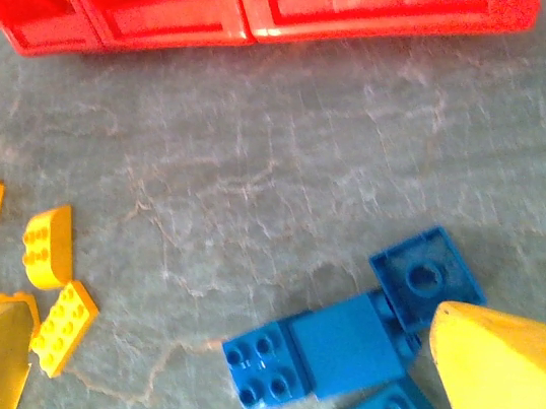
**Question:** fingertips to the blue bricks at pixel [339, 339], forward component along the approach axis only? Answer in a sentence.
**Answer:** The blue bricks at pixel [339, 339] are 4.5 cm ahead.

**Question:** teleop check: sideways distance from claw to the blue bricks at pixel [339, 339]? Tell me briefly.
**Answer:** For the blue bricks at pixel [339, 339]: 4.3 cm right.

